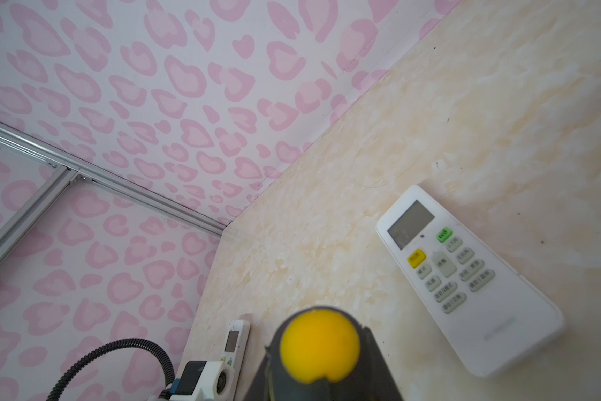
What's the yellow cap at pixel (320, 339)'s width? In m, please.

0.022 metres

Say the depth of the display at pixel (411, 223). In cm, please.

19.7 centimetres

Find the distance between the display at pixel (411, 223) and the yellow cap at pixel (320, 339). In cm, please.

15.5 centimetres

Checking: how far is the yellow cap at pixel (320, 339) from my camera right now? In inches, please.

2.5 inches

